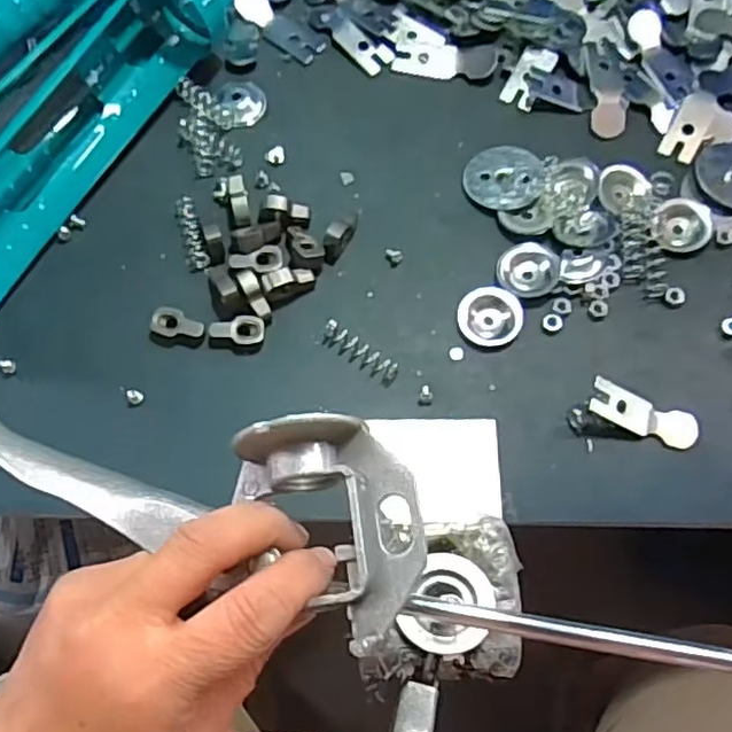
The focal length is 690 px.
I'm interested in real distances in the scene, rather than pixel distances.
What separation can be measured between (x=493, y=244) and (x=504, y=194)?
3.3cm

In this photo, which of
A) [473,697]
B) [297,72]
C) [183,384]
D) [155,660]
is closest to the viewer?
[155,660]

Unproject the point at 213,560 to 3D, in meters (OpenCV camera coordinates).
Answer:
(-0.047, 0.060, 0.201)

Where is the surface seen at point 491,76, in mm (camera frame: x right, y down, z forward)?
(75, -173, 477)

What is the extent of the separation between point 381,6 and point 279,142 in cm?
11.5

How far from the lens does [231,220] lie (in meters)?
0.425

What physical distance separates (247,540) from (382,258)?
24.5 centimetres

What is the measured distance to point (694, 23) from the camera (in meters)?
0.497

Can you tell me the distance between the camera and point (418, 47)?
19.00 inches

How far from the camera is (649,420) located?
14.91 inches

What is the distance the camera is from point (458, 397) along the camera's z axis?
38.7 centimetres

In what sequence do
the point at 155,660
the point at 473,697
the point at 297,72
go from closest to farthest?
the point at 155,660 → the point at 297,72 → the point at 473,697

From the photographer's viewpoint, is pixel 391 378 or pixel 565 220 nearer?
pixel 391 378

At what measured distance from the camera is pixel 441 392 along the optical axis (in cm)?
38.8

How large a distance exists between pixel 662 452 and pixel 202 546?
275mm

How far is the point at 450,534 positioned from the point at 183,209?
0.248 meters

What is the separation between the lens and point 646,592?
95.1cm

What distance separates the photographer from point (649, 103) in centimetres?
47.0

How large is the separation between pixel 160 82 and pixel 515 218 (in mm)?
235

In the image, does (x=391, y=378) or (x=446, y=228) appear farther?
(x=446, y=228)

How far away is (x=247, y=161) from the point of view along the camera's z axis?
0.445 meters

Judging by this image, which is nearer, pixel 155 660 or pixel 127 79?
pixel 155 660

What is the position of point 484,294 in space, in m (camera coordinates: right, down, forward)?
(0.065, -0.036, 0.412)
